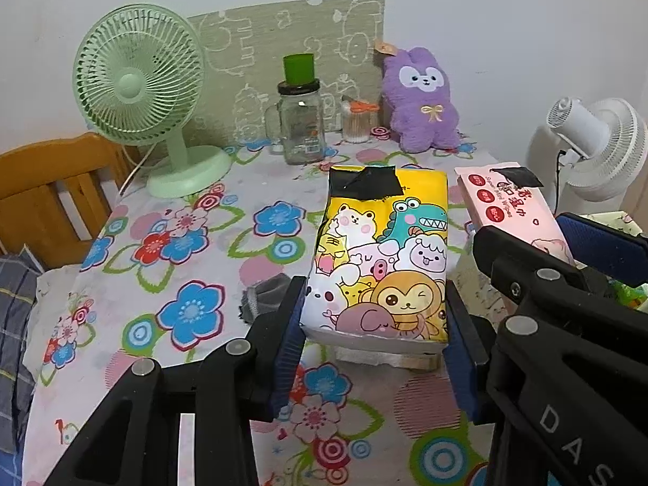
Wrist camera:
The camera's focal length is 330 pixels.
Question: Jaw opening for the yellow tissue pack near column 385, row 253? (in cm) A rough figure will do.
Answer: 5

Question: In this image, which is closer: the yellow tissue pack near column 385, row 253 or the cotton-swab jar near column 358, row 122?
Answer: yellow tissue pack

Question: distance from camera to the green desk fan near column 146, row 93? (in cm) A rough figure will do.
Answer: 36

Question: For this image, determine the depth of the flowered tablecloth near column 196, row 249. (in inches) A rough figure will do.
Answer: 15

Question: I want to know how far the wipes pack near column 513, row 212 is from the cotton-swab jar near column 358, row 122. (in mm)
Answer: 520

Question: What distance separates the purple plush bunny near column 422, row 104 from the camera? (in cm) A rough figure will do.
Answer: 59

